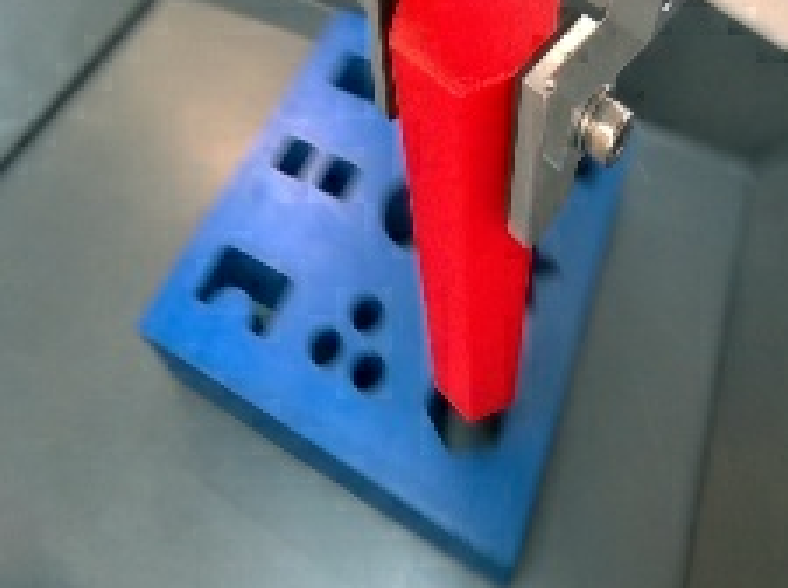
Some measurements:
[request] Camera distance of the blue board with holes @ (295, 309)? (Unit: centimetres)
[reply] 30.6
